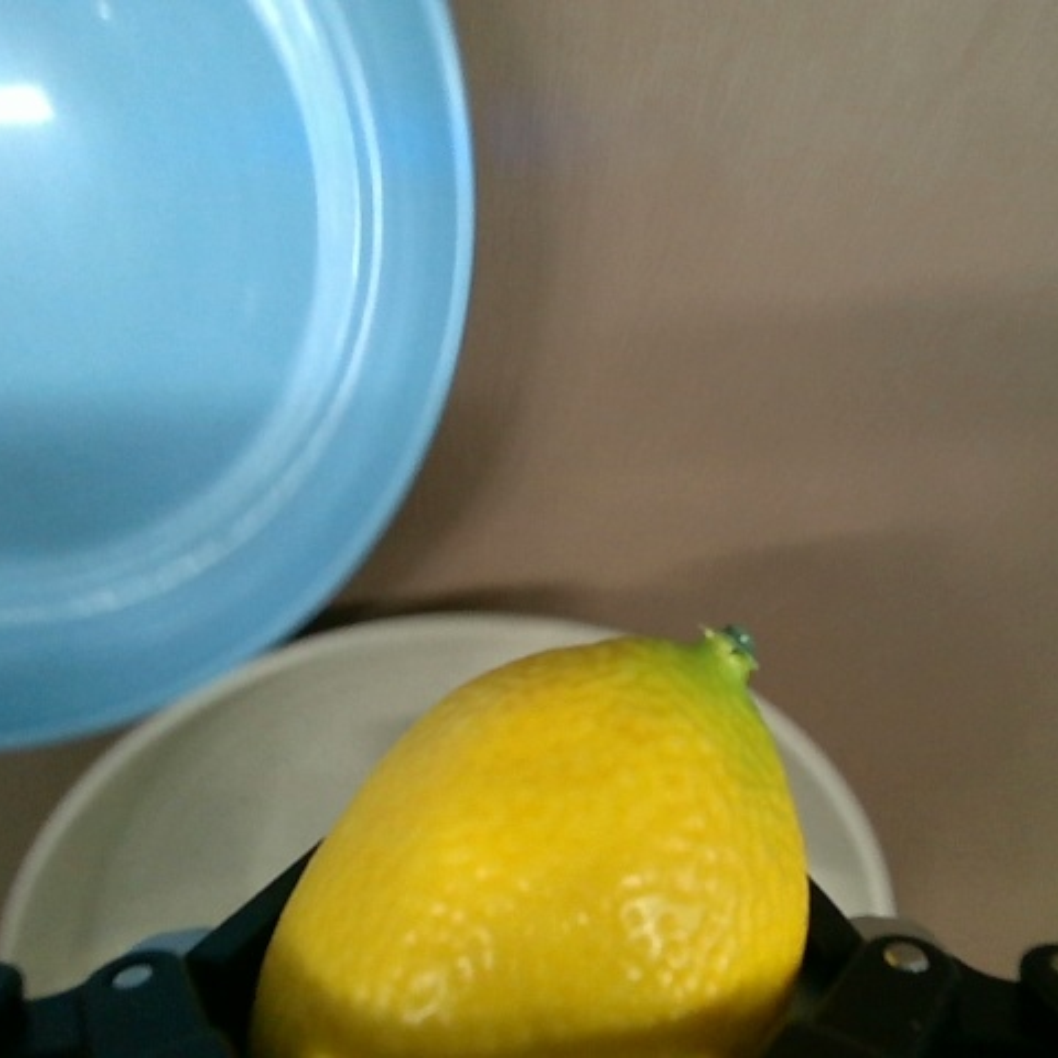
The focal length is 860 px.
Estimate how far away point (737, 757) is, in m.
0.108
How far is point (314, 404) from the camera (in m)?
0.151
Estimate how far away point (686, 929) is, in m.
0.093
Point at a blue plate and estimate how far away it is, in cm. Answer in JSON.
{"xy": [186, 214], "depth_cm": 14.2}
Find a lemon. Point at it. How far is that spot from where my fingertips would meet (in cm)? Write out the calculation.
Where the fingertips would meet: pixel (548, 843), depth ≈ 16.4 cm
Lemon: pixel (563, 871), depth ≈ 9.3 cm
Forward = object depth - fingertip depth = 9.3 - 16.4 = -7.1 cm
Right of the fingertips ≈ 0.6 cm
Down from the fingertips ≈ -2.3 cm
Straight-line distance = sqrt(forward^2 + right^2 + down^2) = sqrt((-7.1)^2 + 0.6^2 + (-2.3)^2) = 7.5 cm
